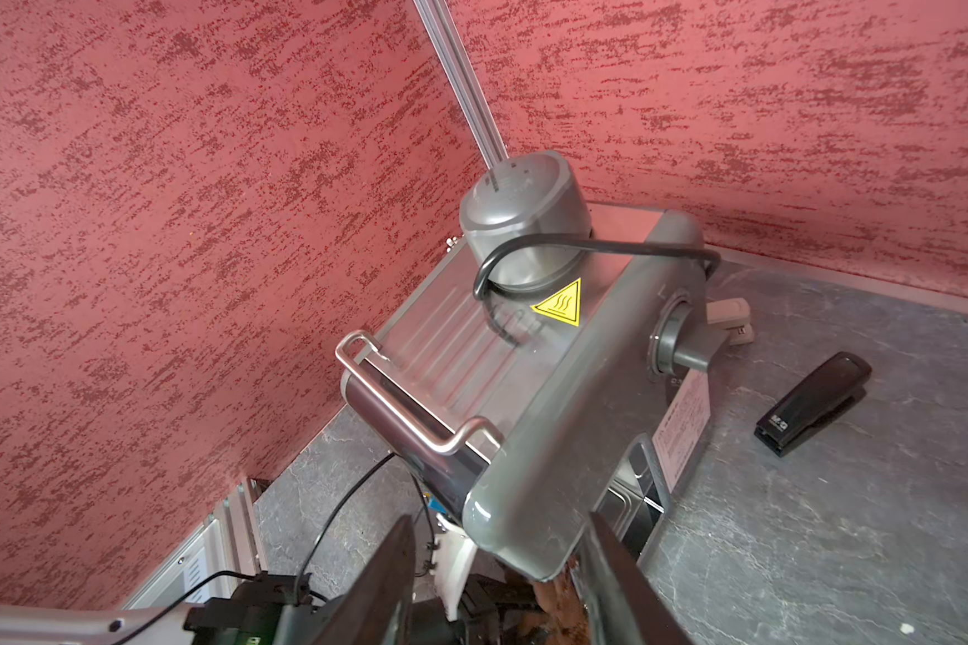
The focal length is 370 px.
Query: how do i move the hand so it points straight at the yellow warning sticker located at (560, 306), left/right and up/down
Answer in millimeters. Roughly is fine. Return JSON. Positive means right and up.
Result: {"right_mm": 36, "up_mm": 4}
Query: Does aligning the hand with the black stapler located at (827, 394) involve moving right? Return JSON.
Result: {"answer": true}
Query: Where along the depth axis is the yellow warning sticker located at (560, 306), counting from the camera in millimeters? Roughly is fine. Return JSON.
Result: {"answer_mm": 209}
